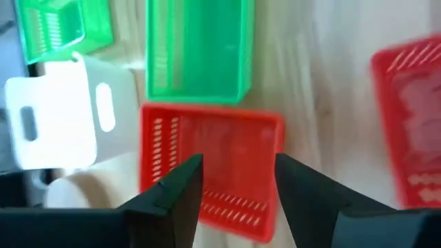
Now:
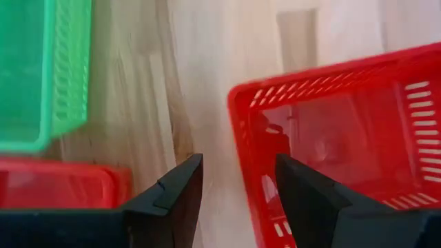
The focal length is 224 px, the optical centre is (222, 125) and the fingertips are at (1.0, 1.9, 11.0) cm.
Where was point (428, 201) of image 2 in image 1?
out of view
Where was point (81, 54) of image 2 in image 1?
[250, 39]
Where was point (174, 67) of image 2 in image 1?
[316, 40]
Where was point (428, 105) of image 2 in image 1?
out of view
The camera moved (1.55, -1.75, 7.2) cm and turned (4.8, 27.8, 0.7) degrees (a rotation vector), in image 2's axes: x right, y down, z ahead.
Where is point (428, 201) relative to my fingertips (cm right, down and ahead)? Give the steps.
In image 1: out of view, so can't triangulate
Estimated depth: about 18.1 cm
Right of the camera: about 16.9 cm
Down from the camera: about 6.2 cm
From the fingertips = (right, down, depth) - fingertips = (16.9, 6.2, 18.1) - (1.0, 1.9, 11.0) = (15.9, 4.3, 7.1) cm
If I closed now, would that point be between the fingertips? no
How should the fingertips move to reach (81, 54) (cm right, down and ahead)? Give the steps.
In image 1: (250, 39)
Lens distortion: small
Corrected for the turn = (250, 39) rotated by (-4.8, -27.8, -0.7) degrees = (137, 56)
Disparity in x = 137 - 81 = 56 px
Pixels from centre = 137 - 222 = -85 px
Depth = (focal length * move right - pixels from centre * move ahead) / disparity = (224 * 1.55 - (-85) * 7.2) / 56 = (347.2 - (-612)) / 56 = 959.2 / 56 = 17.1 cm
Right of the camera: about -10.9 cm
Down from the camera: about -5.5 cm
From the fingertips = (right, down, depth) - fingertips = (-10.9, -5.5, 17.1) - (1.0, 1.9, 11.0) = (-11.9, -7.4, 6.1) cm
If I closed now, would that point be between the fingertips? no
